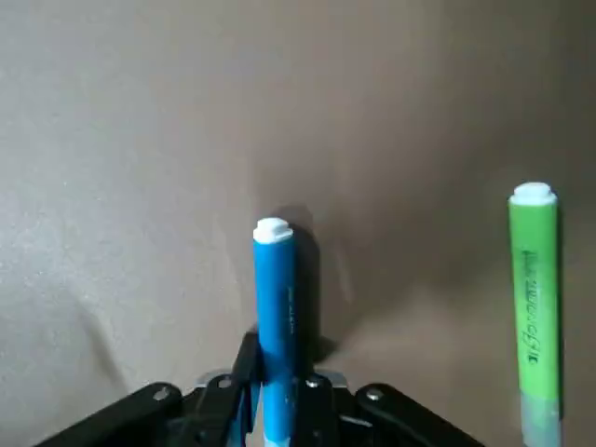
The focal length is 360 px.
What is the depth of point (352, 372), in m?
0.16
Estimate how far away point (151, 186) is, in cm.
13.3
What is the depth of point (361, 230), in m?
0.14
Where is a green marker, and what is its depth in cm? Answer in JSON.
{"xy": [533, 298], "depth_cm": 14.5}
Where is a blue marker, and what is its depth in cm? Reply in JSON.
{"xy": [275, 308], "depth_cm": 13.2}
